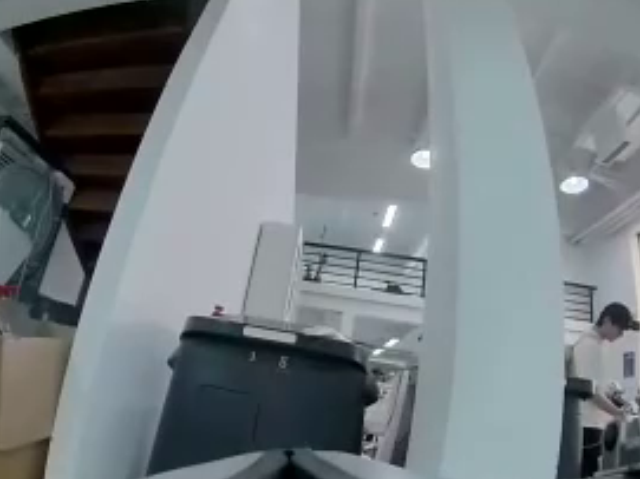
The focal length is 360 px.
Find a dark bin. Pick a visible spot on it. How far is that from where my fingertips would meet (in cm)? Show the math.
Where the fingertips would meet: pixel (305, 437), depth ≈ 11.0 cm
Dark bin: pixel (249, 397), depth ≈ 85.3 cm
Forward = object depth - fingertip depth = 85.3 - 11.0 = 74.3 cm
Right of the fingertips ≈ -8.7 cm
Down from the fingertips ≈ 25.4 cm
Distance = √(forward² + right² + down²) = √(74.3² + (-8.7)² + 25.4²) = 79.0 cm
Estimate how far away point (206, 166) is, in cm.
135.2
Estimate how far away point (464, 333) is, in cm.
54.8
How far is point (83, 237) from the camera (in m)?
2.60
